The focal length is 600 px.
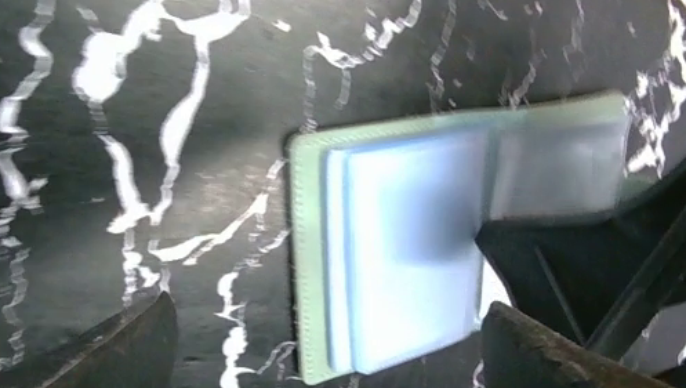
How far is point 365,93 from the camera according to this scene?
216mm

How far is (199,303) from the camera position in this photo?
21.3 centimetres

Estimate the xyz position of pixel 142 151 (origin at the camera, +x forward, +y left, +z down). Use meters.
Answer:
(0.188, 0.063, -0.013)

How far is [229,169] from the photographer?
0.202m

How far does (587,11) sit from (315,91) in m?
0.123

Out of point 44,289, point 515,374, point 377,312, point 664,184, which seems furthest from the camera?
point 377,312

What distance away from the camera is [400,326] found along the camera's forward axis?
0.250 m

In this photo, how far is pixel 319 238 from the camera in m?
0.224

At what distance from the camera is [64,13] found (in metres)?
0.167

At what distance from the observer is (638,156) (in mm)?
292

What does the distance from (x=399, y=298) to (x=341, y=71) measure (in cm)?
9.6

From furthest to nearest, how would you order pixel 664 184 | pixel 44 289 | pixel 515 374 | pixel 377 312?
1. pixel 377 312
2. pixel 44 289
3. pixel 664 184
4. pixel 515 374

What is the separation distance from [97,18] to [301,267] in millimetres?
108

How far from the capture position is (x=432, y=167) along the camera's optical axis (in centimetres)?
23.4

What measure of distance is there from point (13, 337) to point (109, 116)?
79 millimetres

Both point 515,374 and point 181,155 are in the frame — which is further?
point 181,155

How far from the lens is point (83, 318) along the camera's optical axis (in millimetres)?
196

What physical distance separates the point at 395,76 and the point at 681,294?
0.116 meters

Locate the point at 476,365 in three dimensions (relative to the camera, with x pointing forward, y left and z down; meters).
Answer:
(0.291, -0.066, 0.085)

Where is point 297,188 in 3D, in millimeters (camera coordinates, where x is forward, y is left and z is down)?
(215, 16, -2)

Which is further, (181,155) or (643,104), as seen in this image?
(643,104)

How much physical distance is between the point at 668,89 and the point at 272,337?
0.217 m

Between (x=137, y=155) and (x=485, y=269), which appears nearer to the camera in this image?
(x=137, y=155)
